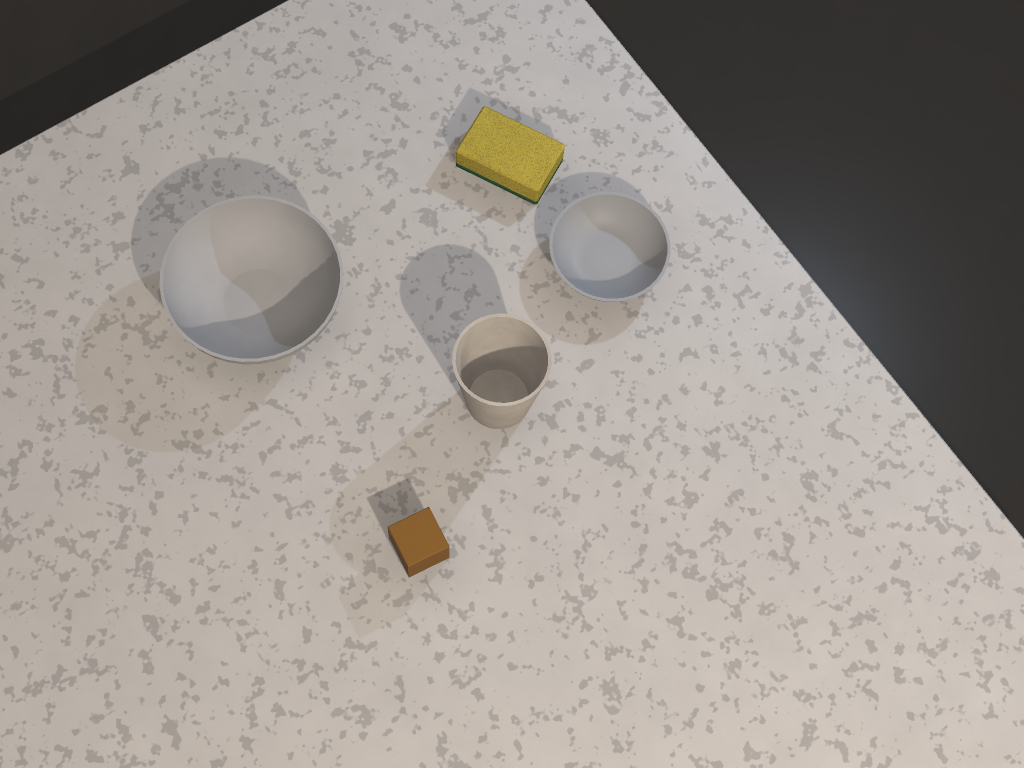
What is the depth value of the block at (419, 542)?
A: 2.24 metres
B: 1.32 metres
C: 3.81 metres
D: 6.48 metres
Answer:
B
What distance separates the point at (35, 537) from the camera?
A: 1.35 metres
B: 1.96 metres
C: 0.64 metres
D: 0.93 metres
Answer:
A
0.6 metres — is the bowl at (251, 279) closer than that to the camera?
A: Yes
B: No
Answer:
B
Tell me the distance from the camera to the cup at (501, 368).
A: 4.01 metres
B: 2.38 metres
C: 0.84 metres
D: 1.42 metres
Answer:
D
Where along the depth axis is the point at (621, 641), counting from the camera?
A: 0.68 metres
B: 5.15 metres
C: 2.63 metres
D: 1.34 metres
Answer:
D
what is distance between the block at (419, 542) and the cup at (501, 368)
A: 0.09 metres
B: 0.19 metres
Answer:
B
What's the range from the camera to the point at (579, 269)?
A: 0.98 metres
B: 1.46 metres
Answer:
B
